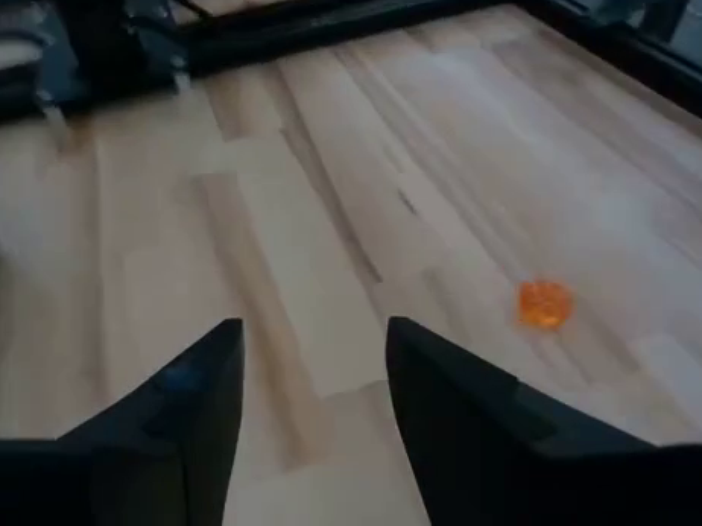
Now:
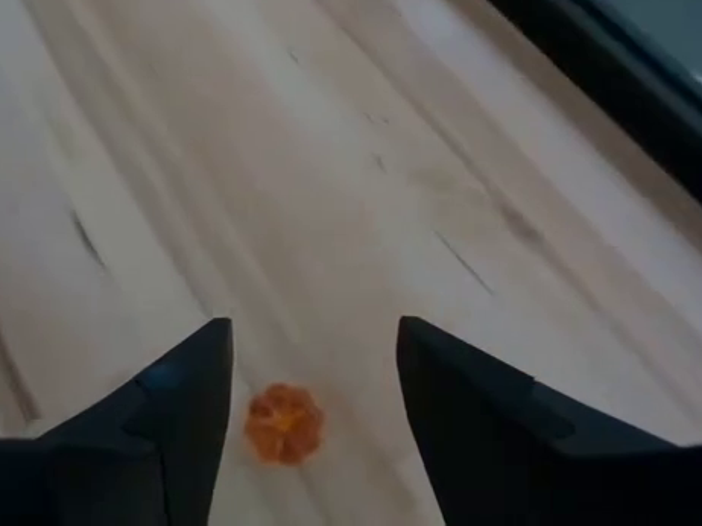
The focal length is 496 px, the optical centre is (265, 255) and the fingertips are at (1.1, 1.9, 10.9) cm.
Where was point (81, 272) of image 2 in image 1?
[406, 220]
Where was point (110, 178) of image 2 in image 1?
[422, 179]
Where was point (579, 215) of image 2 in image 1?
out of view
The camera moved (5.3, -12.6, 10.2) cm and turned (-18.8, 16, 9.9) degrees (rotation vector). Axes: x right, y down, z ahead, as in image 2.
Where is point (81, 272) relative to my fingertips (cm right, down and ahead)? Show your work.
Match in image 1: (406, 220)
Lens distortion: small
Without the rotation = (406, 220) rotated by (18.8, -16, -9.9) degrees = (246, 37)
Parallax in y = 37 − 272 = -235 px
Pixels from centre = 37 − 255 = -218 px
Depth = (focal length × move down − pixels from centre × move ahead) ÷ parallax = (496 × (-12.6) − (-218) × 10.2) ÷ (-235) = (-6249.6 − (-2223.6)) ÷ (-235) = -4026 ÷ (-235) = 17.1 cm
Right of the camera = (x − centre x) × depth ÷ focal length = (81 − 265) × 17.1 ÷ 496 = -6.3 cm
Down from the camera = (y − centre y) × depth ÷ focal length = (272 − 255) × 17.1 ÷ 496 = 0.6 cm
Offset = (right, down, depth) − fingertips = (-6.3, 0.6, 17.1) − (1.1, 1.9, 10.9) = (-7.4, -1.3, 6.2) cm
Between the fingers? no
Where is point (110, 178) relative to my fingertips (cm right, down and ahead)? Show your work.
Match in image 1: (422, 179)
Lens distortion: small
Without the rotation = (422, 179) rotated by (18.8, -16, -9.9) degrees = (256, -12)
Parallax in y = -12 − 178 = -190 px
Pixels from centre = -12 − 255 = -267 px
Depth = (focal length × move down − pixels from centre × move ahead) ÷ parallax = (496 × (-12.6) − (-267) × 10.2) ÷ (-190) = (-6249.6 − (-2723.4)) ÷ (-190) = -3526.2 ÷ (-190) = 18.6 cm
Right of the camera = (x − centre x) × depth ÷ focal length = (110 − 265) × 18.6 ÷ 496 = -5.8 cm
Down from the camera = (y − centre y) × depth ÷ focal length = (178 − 255) × 18.6 ÷ 496 = -2.9 cm
Offset = (right, down, depth) − fingertips = (-5.8, -2.9, 18.6) − (1.1, 1.9, 10.9) = (-6.9, -4.8, 7.7) cm
Between the fingers? no
